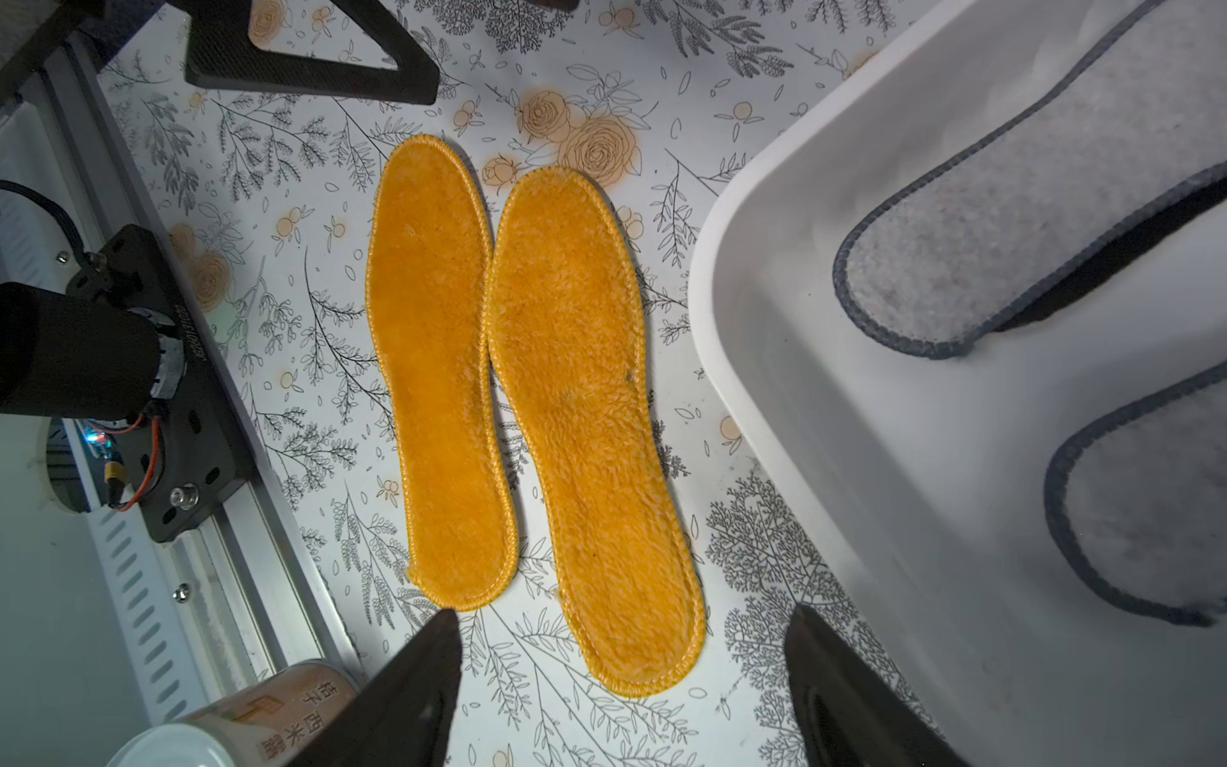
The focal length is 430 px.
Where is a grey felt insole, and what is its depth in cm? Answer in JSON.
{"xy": [1118, 145], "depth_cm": 15.6}
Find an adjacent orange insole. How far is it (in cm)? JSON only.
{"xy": [564, 310], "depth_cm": 21.4}
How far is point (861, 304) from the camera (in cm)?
16.4
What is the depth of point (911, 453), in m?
0.18
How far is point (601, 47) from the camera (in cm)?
24.1
